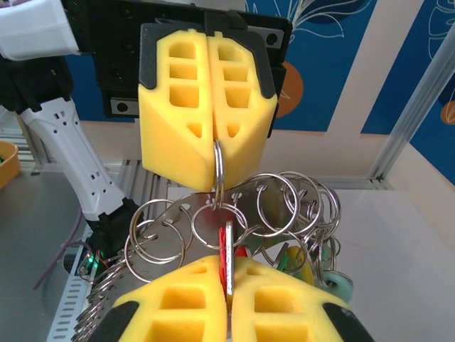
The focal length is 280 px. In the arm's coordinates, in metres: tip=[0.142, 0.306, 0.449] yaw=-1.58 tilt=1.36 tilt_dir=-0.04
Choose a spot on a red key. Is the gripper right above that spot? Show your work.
Red key: pixel (228, 249)
Where the gripper would land: (230, 271)
Error right in the image ~ -0.003 m
Error up in the image ~ -0.007 m (measured in the arm's xy plane; from this camera angle, the point appears above the landing spot)
Image right, in the arm's axes = (cos(yaw), sin(yaw)) = (cos(-1.58), sin(-1.58)) = (-0.009, -1.000)
Image up, in the arm's axes = (-sin(yaw), cos(yaw)) = (1.000, -0.009)
Move = error right * image right + error up * image up = -0.003 * (-0.009, -1.000) + (-0.007) * (1.000, -0.009) = (-0.007, 0.003) m
Goal = tip + move = (0.142, 0.306) + (-0.007, 0.003) = (0.135, 0.309) m
Distance to move = sqrt((-0.007)**2 + 0.003**2) = 0.008 m
Lined up (within 0.02 m)? 0.008 < 0.02, so yes
